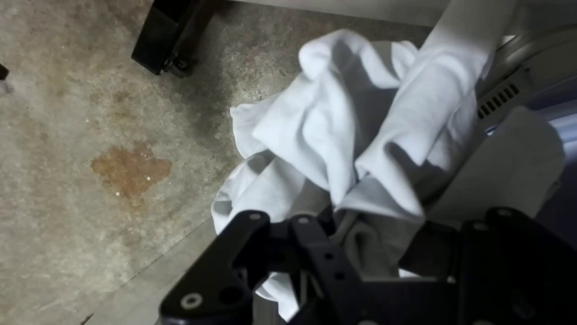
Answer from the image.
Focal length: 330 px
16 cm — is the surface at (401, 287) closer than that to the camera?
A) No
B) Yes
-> B)
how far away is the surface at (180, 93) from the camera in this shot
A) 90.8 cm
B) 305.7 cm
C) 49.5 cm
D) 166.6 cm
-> A)
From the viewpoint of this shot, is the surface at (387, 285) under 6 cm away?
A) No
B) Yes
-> A)
